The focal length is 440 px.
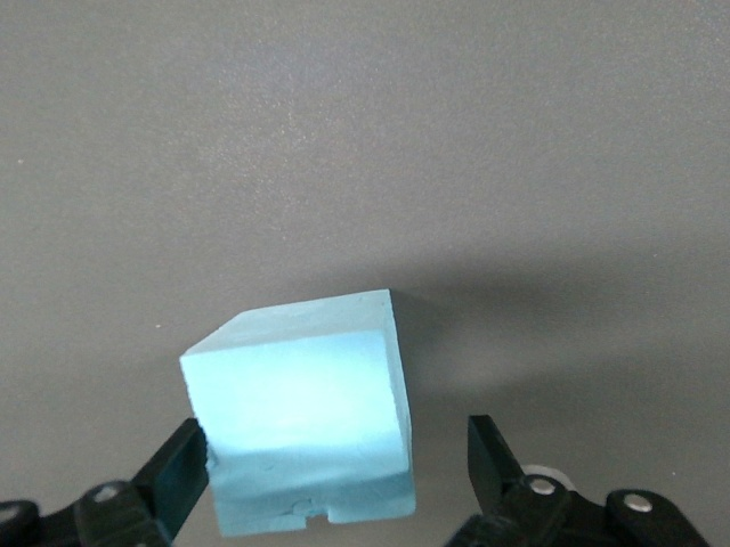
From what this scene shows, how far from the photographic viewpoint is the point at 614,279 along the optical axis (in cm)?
17.2

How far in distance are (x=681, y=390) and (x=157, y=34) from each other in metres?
0.249

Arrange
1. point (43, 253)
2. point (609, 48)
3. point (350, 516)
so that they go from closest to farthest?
point (350, 516) < point (609, 48) < point (43, 253)

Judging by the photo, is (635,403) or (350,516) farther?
(635,403)

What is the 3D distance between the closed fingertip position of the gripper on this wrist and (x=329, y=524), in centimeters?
5.5

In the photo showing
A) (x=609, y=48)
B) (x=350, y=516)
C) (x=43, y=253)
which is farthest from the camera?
(x=43, y=253)

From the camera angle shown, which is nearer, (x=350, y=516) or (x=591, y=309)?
(x=350, y=516)

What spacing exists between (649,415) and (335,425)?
137mm

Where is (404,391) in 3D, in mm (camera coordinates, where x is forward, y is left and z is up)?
(165, -13, -42)

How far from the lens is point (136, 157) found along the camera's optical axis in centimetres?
17.5

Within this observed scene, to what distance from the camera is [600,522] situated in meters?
0.099

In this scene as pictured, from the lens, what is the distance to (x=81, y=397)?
190 millimetres

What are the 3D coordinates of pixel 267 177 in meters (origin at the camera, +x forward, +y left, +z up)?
(0.173, 0.040, 0.040)

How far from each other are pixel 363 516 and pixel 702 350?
5.82 inches

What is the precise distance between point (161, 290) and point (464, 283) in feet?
0.407

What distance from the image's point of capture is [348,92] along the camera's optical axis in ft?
0.550

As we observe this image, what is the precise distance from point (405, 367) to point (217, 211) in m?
0.099

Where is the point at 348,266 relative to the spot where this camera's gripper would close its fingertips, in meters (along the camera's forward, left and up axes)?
(0.012, -0.002, 0.067)

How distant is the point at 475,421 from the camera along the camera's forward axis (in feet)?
0.469

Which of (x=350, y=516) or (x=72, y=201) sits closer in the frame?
(x=350, y=516)

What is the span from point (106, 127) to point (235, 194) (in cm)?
5.8

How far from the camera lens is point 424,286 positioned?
0.578 feet

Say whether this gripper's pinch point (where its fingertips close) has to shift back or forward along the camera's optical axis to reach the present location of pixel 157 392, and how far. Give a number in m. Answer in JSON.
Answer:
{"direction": "forward", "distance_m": 0.024}

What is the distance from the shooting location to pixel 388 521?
0.193m

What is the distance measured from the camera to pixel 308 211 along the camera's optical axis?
0.572ft

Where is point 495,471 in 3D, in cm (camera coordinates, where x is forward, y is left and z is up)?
(11.7, -3.4, -5.1)

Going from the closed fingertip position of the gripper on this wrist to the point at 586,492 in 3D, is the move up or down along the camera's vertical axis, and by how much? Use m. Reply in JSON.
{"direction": "down", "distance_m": 0.028}
